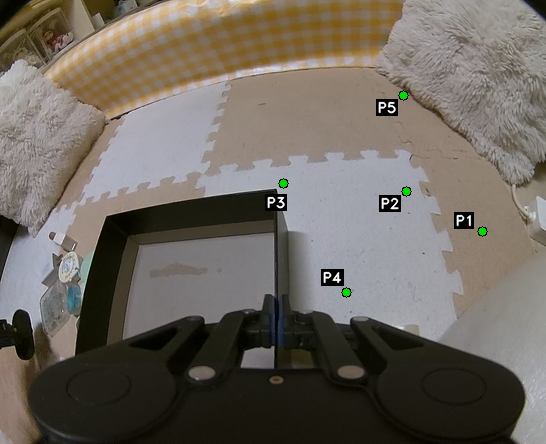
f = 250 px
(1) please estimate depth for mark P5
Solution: 36 cm.
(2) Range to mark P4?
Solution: 23 cm.
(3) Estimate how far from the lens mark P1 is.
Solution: 23 cm.
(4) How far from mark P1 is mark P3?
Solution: 25 cm.
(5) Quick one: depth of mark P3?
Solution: 30 cm.
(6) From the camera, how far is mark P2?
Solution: 27 cm.
